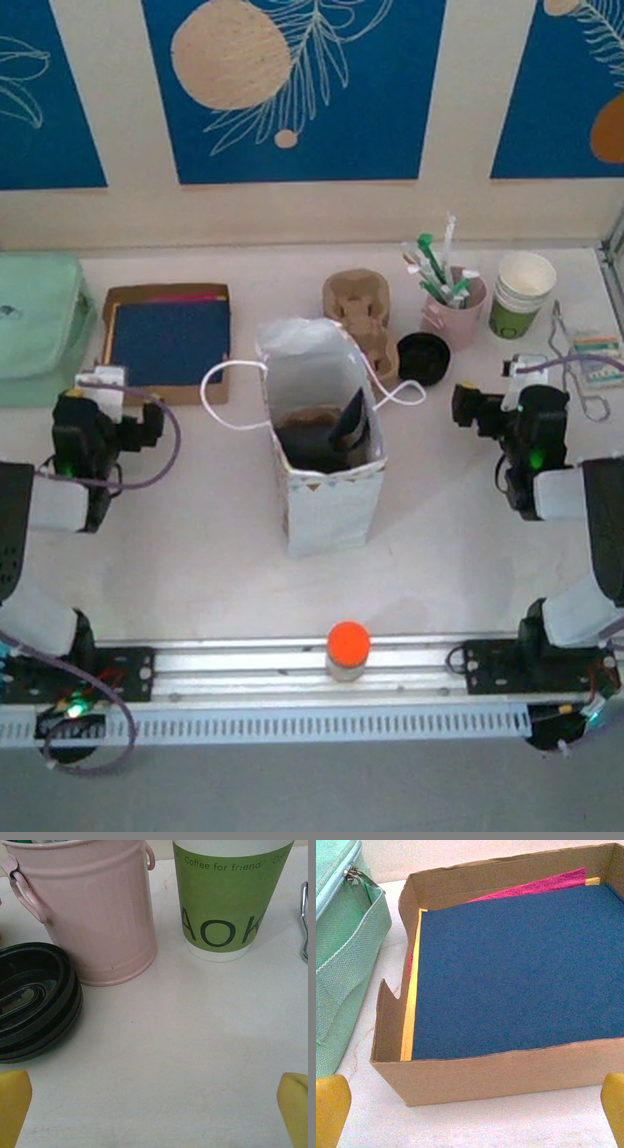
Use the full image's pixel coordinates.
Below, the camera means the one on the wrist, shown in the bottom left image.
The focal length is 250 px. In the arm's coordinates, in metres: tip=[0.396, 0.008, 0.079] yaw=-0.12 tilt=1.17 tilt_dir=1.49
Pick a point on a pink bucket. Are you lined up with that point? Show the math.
Pink bucket: pixel (92, 911)
Going straight down, the gripper lands at: (164, 1127)
Offset right in the picture ~ -0.041 m
Offset up in the picture ~ 0.112 m
Picture right, in the arm's axes = (cos(yaw), sin(yaw)) = (cos(-0.12), sin(-0.12)) = (0.993, -0.120)
Picture up, in the arm's axes = (-sin(yaw), cos(yaw)) = (0.120, 0.993)
Move = offset right * picture right + offset up * picture up = -0.041 * (0.993, -0.120) + 0.112 * (0.120, 0.993) = (-0.027, 0.116) m
Target = tip + move = (0.396, 0.008) + (-0.027, 0.116) = (0.369, 0.124) m
Length of the move = sqrt((-0.027)**2 + 0.116**2) = 0.119 m
Lined up (within 0.02 m)? 0.119 >= 0.02, so no
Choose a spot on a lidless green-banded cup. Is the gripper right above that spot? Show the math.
Lidless green-banded cup: pixel (226, 901)
Going straight down, the gripper lands at: (164, 1127)
Offset right in the picture ~ 0.048 m
Offset up in the picture ~ 0.125 m
Picture right, in the arm's axes = (cos(yaw), sin(yaw)) = (cos(-0.12), sin(-0.12)) = (0.993, -0.120)
Picture up, in the arm's axes = (-sin(yaw), cos(yaw)) = (0.120, 0.993)
Move = offset right * picture right + offset up * picture up = 0.048 * (0.993, -0.120) + 0.125 * (0.120, 0.993) = (0.063, 0.118) m
Target = tip + move = (0.396, 0.008) + (0.063, 0.118) = (0.459, 0.126) m
Length of the move = sqrt(0.063**2 + 0.118**2) = 0.134 m
Lined up (within 0.02 m)? 0.134 >= 0.02, so no
